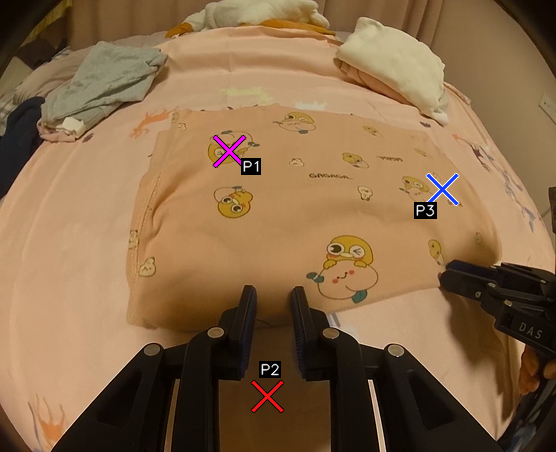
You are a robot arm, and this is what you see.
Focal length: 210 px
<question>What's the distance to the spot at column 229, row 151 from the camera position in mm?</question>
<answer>170 mm.</answer>
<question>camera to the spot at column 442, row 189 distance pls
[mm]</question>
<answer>177 mm.</answer>
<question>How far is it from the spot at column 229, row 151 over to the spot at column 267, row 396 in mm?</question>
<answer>180 mm.</answer>
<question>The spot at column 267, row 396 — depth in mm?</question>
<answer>90 mm.</answer>
